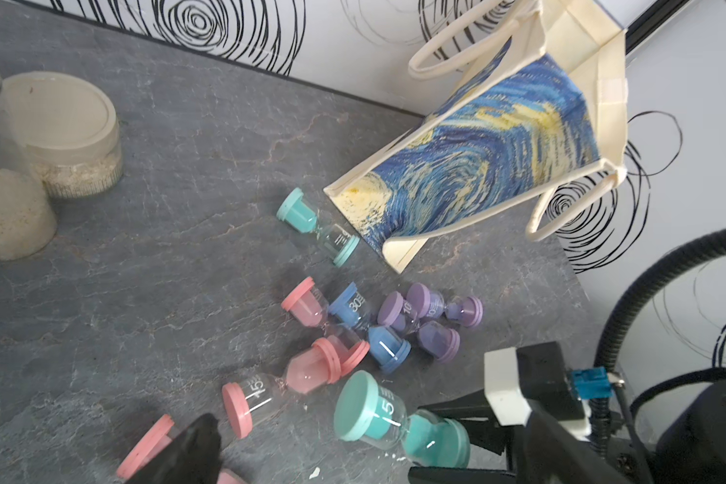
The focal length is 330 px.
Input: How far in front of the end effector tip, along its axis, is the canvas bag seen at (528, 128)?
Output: It's 27.8 centimetres.
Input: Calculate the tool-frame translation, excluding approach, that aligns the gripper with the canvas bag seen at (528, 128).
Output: Move the gripper 15.9 centimetres right and 3.2 centimetres up.
